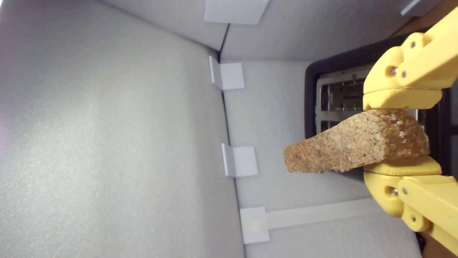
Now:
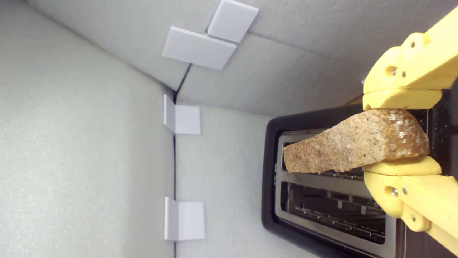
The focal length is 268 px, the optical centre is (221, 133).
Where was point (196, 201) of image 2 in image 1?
[247, 146]
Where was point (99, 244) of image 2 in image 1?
[180, 178]
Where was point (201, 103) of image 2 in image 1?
[242, 59]
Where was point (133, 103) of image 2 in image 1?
[185, 68]
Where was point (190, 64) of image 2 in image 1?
[229, 24]
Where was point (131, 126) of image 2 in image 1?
[186, 88]
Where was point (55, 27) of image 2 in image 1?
[116, 14]
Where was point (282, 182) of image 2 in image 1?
[322, 122]
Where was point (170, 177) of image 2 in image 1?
[223, 127]
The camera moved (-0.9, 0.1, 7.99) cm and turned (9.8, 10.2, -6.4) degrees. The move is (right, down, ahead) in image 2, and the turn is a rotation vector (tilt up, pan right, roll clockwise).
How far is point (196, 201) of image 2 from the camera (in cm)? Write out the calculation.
In image 1: (247, 146)
Lens distortion: small
Corrected for the turn = (247, 146) rotated by (-9.8, -10.2, 6.4) degrees = (195, 193)
Disparity in y = 193 - 201 = -8 px, too small to triangulate
Depth ≈ 55.2 cm
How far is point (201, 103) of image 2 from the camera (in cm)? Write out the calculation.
In image 1: (242, 59)
Lens distortion: small
Corrected for the turn = (242, 59) rotated by (-9.8, -10.2, 6.4) degrees = (200, 107)
Disparity in y = 107 - 103 = 4 px, too small to triangulate
Depth ≈ 64.8 cm
